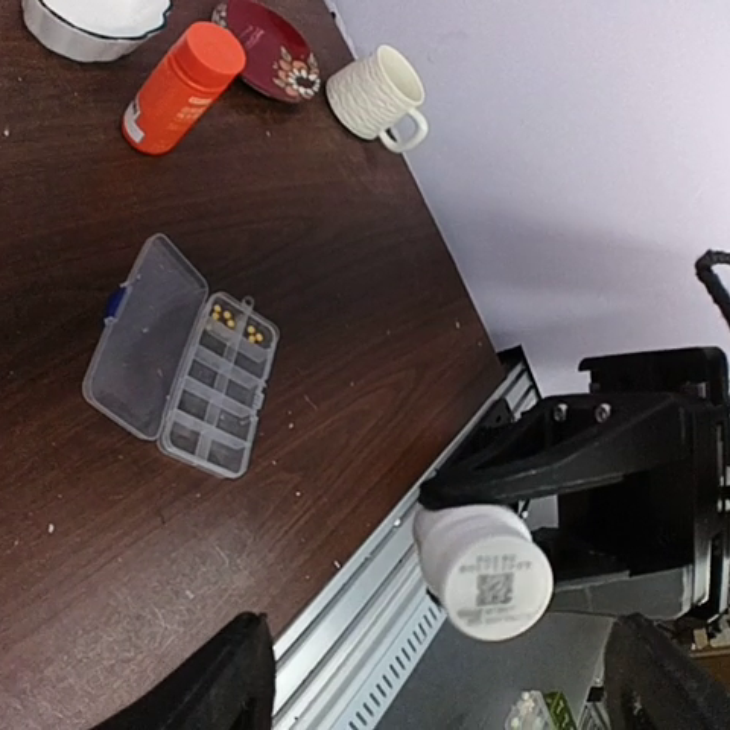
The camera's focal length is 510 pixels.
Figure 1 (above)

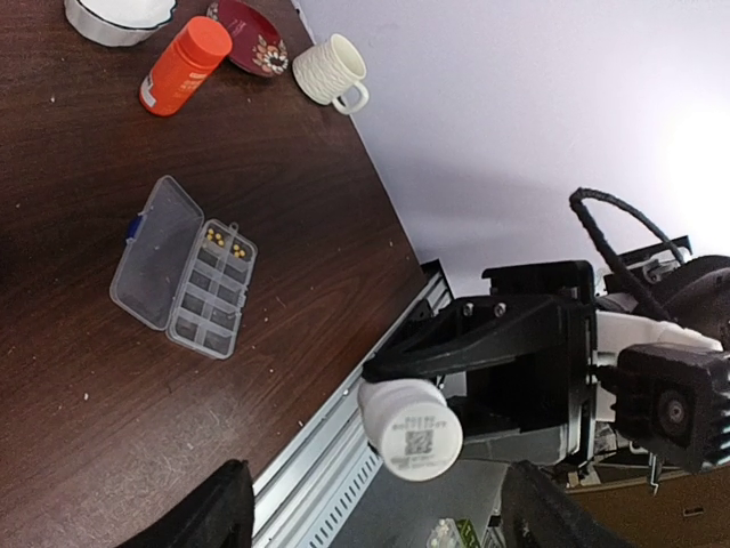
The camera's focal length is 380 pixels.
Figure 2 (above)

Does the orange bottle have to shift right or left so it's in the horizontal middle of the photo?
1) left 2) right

2

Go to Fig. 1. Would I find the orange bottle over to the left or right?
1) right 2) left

2

